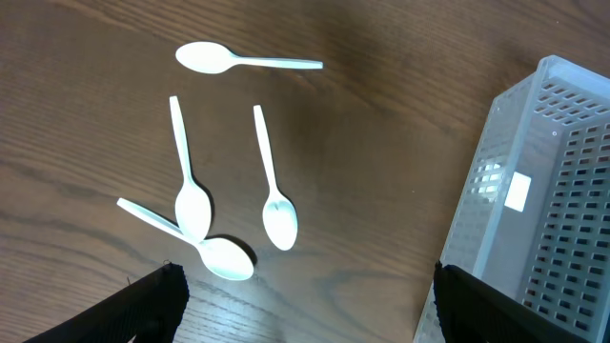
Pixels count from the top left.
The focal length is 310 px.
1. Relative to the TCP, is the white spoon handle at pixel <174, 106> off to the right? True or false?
false
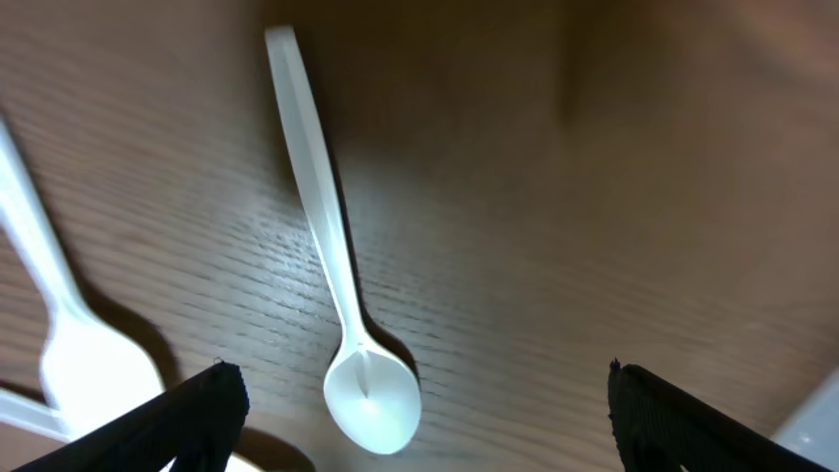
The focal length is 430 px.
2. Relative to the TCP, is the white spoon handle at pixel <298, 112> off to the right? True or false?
false
